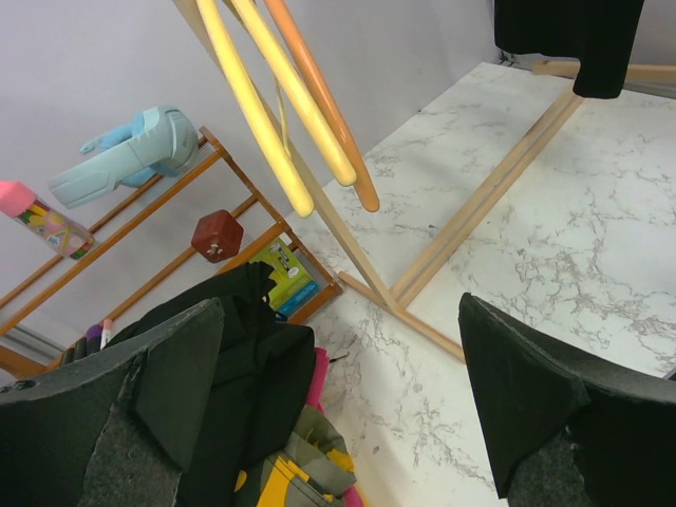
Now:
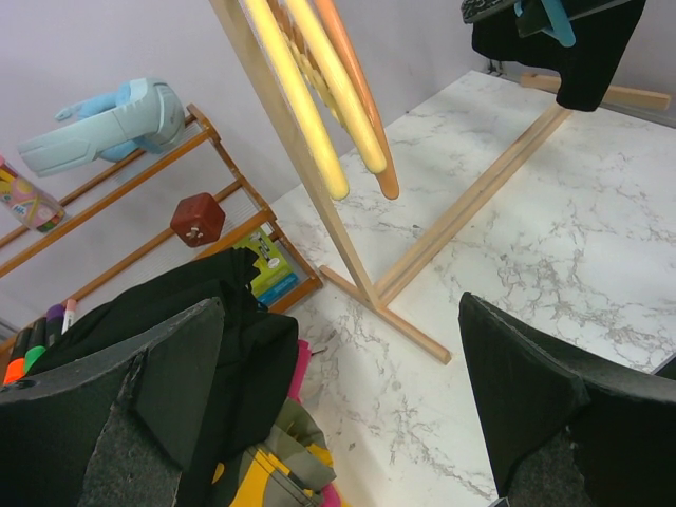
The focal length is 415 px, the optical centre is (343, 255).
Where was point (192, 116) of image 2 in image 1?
[204, 138]
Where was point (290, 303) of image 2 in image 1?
[312, 311]
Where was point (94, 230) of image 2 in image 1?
[125, 252]
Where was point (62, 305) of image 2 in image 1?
[100, 325]
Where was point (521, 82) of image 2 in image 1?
[533, 70]
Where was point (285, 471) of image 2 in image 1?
[305, 477]
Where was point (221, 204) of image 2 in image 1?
[238, 219]
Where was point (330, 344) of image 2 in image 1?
[351, 349]
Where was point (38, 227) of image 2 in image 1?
[71, 255]
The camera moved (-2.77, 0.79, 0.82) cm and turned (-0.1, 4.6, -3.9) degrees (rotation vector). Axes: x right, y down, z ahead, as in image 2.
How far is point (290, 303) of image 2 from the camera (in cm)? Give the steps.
Match in image 1: (312, 311)
Lens distortion: small
Corrected for the turn = (312, 311) rotated by (0.1, -4.6, 3.9) degrees = (274, 307)
Shift in x = 274 - 290 = -16 px
Pixels from centre = 274 - 343 = -69 px
Depth = (focal length × move right - pixels from centre × move ahead) / shift = (415 × (-2.77) - (-69) × 0.82) / (-16) = (-1149.55 - (-56.58)) / (-16) = -1092.97 / (-16) = 68.3 cm
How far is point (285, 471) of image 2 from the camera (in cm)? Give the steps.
Match in image 1: (305, 477)
Lens distortion: small
Corrected for the turn = (305, 477) rotated by (0.1, -4.6, 3.9) degrees = (256, 474)
Shift in x = 256 - 285 = -29 px
Pixels from centre = 256 - 343 = -87 px
Depth = (focal length × move right - pixels from centre × move ahead) / shift = (415 × (-2.77) - (-87) × 0.82) / (-29) = (-1149.55 - (-71.34)) / (-29) = -1078.21 / (-29) = 37.2 cm
